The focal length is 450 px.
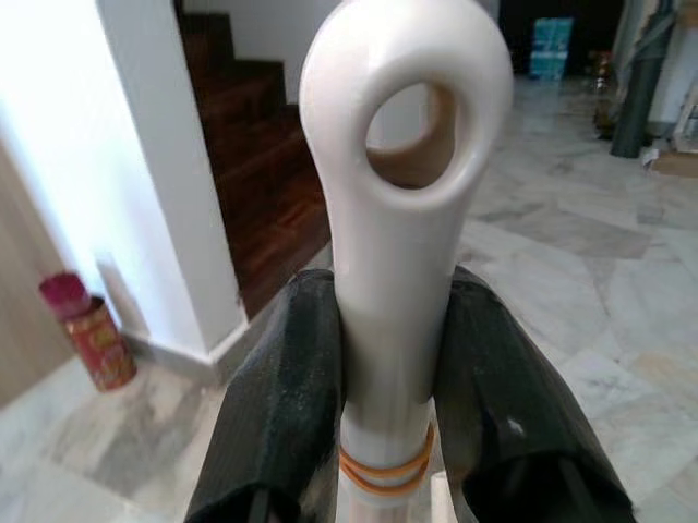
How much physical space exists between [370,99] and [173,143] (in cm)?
87.1

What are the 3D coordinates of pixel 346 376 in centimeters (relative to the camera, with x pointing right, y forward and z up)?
(-0.1, 8.5, -2.2)

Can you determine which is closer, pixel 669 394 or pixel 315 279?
pixel 315 279

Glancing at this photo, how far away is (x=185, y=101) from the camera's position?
32.97 inches

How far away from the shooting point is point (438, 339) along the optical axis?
0.263 feet

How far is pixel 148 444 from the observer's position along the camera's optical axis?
96.4cm

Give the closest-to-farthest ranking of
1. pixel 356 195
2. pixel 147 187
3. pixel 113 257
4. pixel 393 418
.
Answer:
pixel 356 195 → pixel 393 418 → pixel 147 187 → pixel 113 257

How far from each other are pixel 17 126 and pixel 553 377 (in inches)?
43.80

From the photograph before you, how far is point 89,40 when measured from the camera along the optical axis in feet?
2.298

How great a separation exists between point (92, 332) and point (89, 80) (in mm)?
551

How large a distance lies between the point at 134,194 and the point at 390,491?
0.871 meters

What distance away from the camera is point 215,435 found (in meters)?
0.062

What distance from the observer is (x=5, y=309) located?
1015mm

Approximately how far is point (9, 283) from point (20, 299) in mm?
46

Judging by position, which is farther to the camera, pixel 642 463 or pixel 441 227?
pixel 642 463

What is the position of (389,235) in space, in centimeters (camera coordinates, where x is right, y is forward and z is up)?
(0.5, 6.4, 0.3)

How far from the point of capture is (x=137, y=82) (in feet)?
2.467

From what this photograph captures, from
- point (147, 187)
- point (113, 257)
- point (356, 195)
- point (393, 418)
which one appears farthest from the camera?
point (113, 257)

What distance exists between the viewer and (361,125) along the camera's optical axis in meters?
0.059

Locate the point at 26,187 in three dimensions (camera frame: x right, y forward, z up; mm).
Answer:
(-731, 988, 160)

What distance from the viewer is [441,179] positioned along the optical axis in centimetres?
6.5

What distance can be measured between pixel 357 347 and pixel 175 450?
1.027 metres

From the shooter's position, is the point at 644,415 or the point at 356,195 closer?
the point at 356,195
